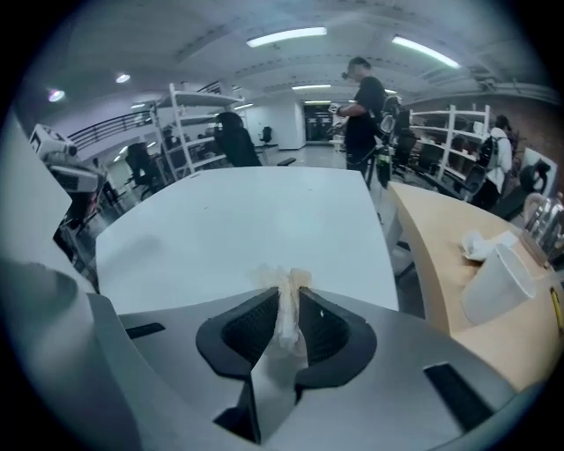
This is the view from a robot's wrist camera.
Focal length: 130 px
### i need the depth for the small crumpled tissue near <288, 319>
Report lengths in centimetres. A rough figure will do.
10 cm.

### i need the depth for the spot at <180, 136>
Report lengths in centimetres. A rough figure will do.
143 cm.

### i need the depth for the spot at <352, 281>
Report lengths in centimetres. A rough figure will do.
12 cm.

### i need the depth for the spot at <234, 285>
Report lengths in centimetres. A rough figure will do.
12 cm.

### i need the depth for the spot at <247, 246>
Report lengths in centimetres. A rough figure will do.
17 cm.

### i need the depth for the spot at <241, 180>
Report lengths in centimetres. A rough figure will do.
40 cm.

